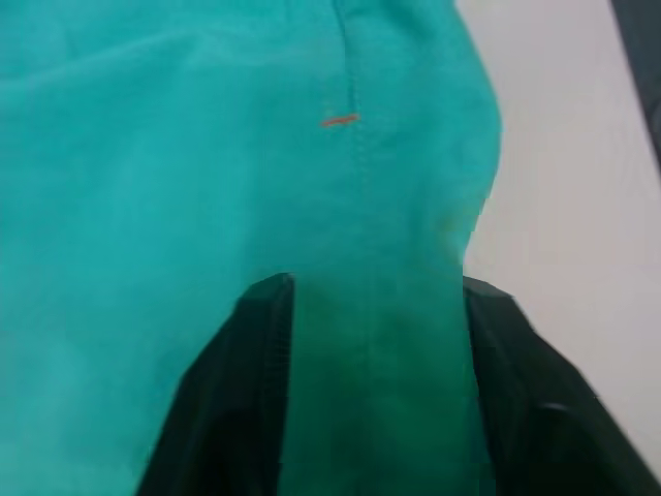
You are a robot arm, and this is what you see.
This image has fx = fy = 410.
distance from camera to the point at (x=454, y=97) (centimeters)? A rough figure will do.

11

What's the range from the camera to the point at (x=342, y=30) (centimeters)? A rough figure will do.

12

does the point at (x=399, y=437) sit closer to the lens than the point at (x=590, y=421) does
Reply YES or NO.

NO

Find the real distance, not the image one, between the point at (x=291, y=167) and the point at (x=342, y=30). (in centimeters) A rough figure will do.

4

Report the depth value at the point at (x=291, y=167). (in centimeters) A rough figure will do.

11

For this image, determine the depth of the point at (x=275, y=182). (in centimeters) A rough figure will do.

11

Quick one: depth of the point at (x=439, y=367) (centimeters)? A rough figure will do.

9

